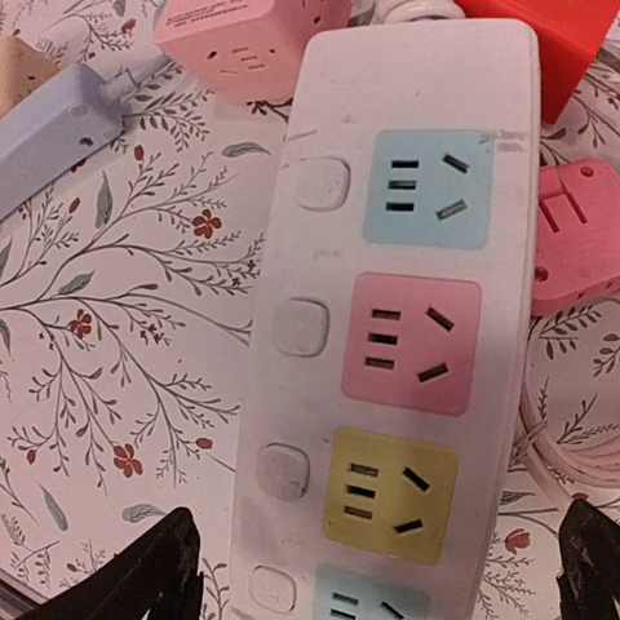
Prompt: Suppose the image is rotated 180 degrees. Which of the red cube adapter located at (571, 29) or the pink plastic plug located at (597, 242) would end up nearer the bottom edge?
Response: the red cube adapter

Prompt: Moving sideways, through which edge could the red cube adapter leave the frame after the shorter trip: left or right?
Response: right

